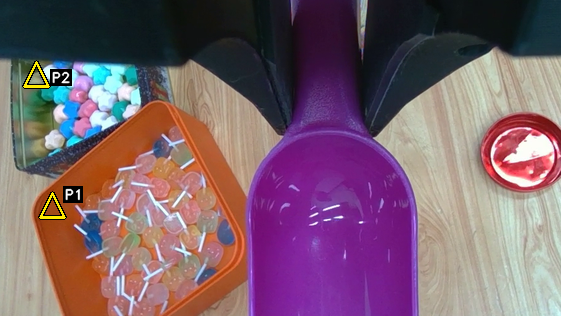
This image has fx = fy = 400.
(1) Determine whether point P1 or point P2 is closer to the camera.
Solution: Point P1
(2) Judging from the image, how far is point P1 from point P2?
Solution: About 20.2cm
